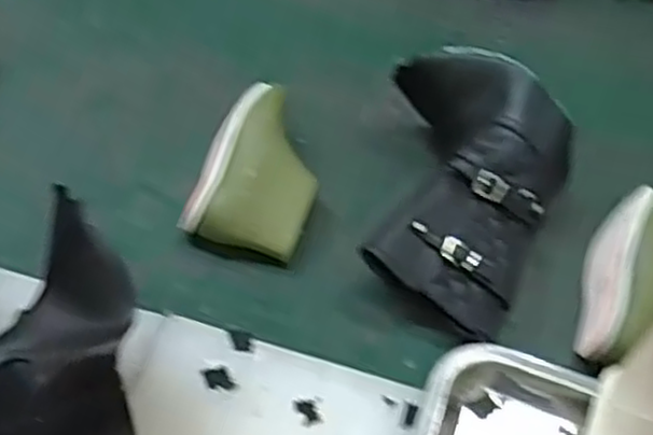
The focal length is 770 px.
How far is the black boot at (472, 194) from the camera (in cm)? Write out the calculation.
Opposite edges: (517, 60), (465, 333)
Real span ≈ 22.1 cm
Span in the image = √((517 - 465)² + (333 - 60)²) = 278 px
Distance from the camera = focal length × real span / span in the image = 770 × 22.1 / 278 = 61.2 cm
